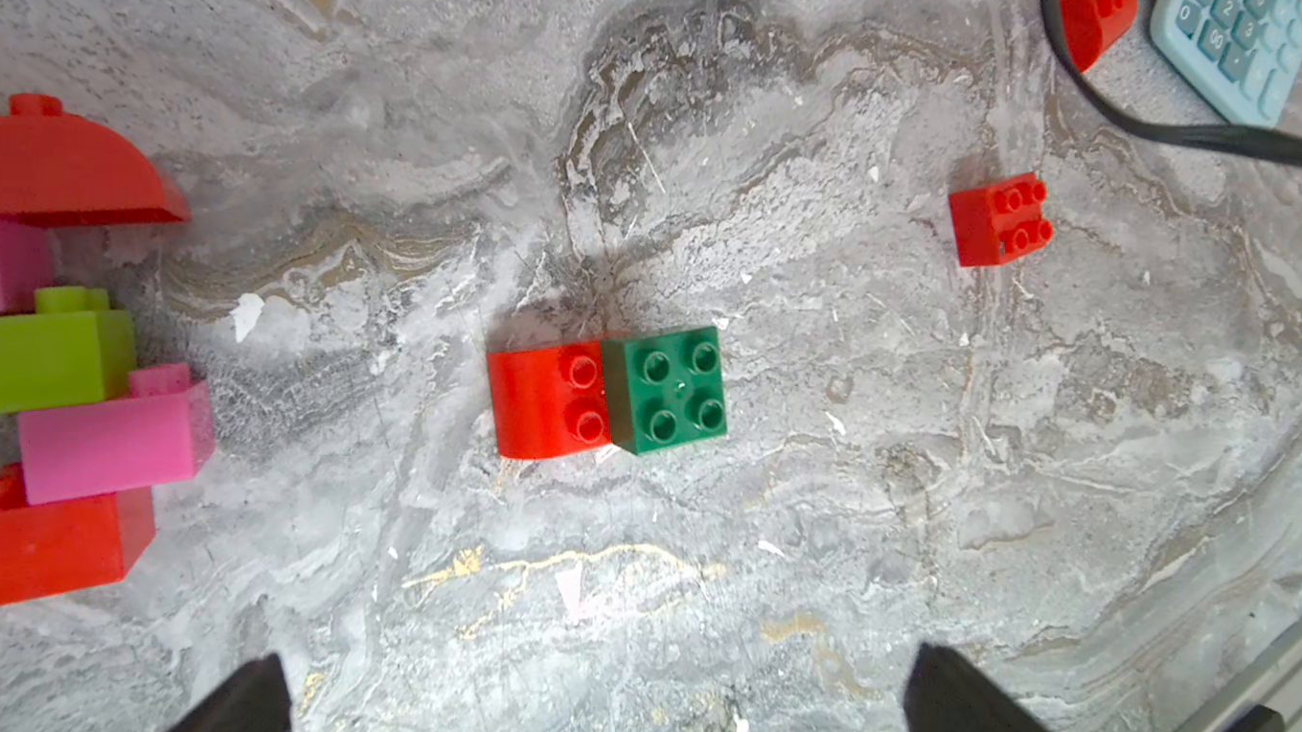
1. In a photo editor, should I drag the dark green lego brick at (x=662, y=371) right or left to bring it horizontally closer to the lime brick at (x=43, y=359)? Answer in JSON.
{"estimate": "left"}
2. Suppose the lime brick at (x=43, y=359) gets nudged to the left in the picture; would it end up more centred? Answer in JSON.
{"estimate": "no"}
